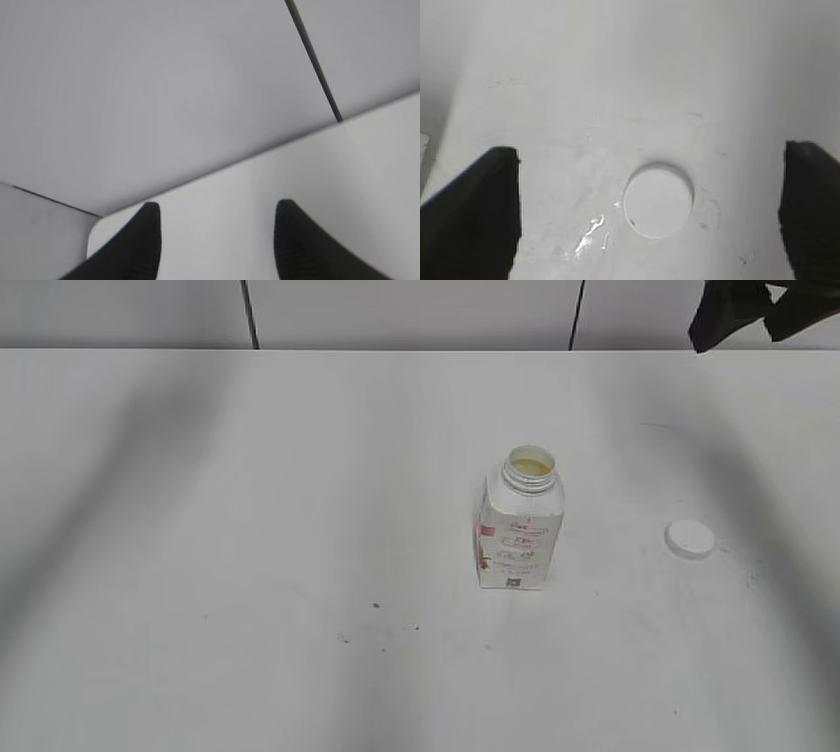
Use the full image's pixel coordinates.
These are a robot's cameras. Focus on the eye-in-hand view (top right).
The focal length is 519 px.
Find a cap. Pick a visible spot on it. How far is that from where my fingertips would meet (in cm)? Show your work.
Where the fingertips would meet: at (651, 183), depth ≈ 12.1 cm
Cap: at (659, 200), depth ≈ 29.3 cm
Forward = object depth - fingertip depth = 29.3 - 12.1 = 17.2 cm
Right of the fingertips ≈ 0.2 cm
Down from the fingertips ≈ 4.6 cm
Straight-line distance = sqrt(forward^2 + right^2 + down^2) = sqrt(17.2^2 + 0.2^2 + 4.6^2) = 17.8 cm
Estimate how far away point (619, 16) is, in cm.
29.5
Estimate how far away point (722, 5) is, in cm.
29.2
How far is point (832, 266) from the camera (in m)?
0.09
